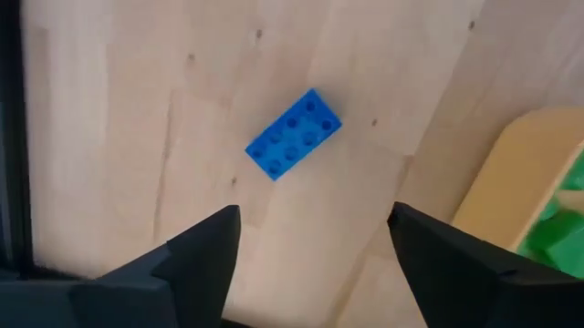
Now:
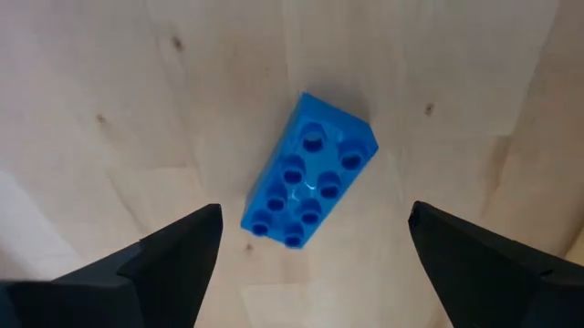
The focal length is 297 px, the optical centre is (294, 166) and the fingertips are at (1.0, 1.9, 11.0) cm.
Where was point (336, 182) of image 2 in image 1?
[312, 139]
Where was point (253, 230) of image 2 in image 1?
[251, 154]
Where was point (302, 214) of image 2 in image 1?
[287, 152]
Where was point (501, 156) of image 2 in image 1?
[405, 169]
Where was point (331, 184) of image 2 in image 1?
[310, 139]
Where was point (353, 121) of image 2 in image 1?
[332, 112]
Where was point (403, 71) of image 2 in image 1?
[366, 95]
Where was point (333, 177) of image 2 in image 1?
[312, 135]
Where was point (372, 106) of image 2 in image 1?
[345, 109]
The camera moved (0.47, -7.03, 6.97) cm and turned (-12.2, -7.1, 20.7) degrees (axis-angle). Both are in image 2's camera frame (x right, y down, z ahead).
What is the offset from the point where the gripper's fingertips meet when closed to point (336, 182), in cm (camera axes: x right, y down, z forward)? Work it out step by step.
In image 1: (312, 139)
Lens distortion: small
Corrected for the turn = (312, 139) rotated by (12.2, 7.1, -20.7) degrees = (327, 62)
Shift in y = 62 - 182 = -120 px
Pixels from centre = 62 - 166 = -104 px
Depth = (focal length · move down - pixels from centre · move ahead) / shift = (297 · (-7.03) - (-104) · 6.97) / (-120) = (-2087.91 - (-724.88)) / (-120) = -1363.03 / (-120) = 11.4 cm
Right of the camera = (x - centre x) · depth / focal length = (336 - 294) · 11.4 / 297 = 1.6 cm
Down from the camera = (y - centre y) · depth / focal length = (182 - 166) · 11.4 / 297 = 0.6 cm
Offset = (right, down, depth) - fingertips = (1.6, 0.6, 11.4) - (1.0, 1.9, 11.0) = (0.6, -1.3, 0.4) cm
If I closed now, would that point be between the fingertips? maybe
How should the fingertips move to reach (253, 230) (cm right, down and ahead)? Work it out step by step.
In image 1: (251, 154)
Lens distortion: small
Corrected for the turn = (251, 154) rotated by (12.2, 7.1, -20.7) degrees = (274, 101)
Shift in y = 101 - 230 = -129 px
Pixels from centre = 101 - 166 = -65 px
Depth = (focal length · move down - pixels from centre · move ahead) / shift = (297 · (-7.03) - (-65) · 6.97) / (-129) = (-2087.91 - (-453.05)) / (-129) = -1634.86 / (-129) = 12.7 cm
Right of the camera = (x - centre x) · depth / focal length = (253 - 294) · 12.7 / 297 = -1.8 cm
Down from the camera = (y - centre y) · depth / focal length = (230 - 166) · 12.7 / 297 = 2.7 cm
Offset = (right, down, depth) - fingertips = (-1.8, 2.7, 12.7) - (1.0, 1.9, 11.0) = (-2.8, 0.8, 1.7) cm
If I closed now, would that point be between the fingertips? maybe
